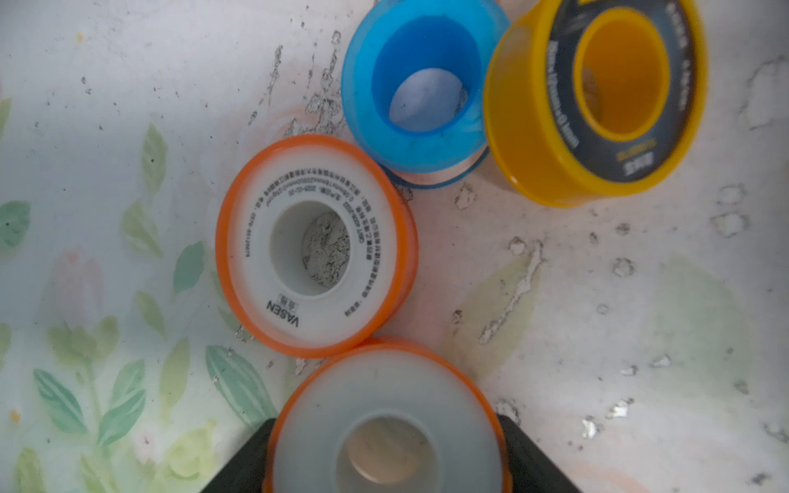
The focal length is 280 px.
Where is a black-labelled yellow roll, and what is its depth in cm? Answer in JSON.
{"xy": [568, 115], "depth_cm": 6.7}
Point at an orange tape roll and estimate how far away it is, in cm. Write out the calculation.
Location: (310, 177)
Edges: (249, 161), (373, 331)
Apparent span = √((373 - 249)² + (331 - 161)²) = 210 px
Real span ≈ 7.0 cm
Depth = focal length × real span / apparent span = 280 × 7.0 / 210 = 9.3 cm
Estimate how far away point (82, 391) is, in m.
0.15
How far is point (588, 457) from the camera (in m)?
0.10
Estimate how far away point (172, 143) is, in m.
0.13
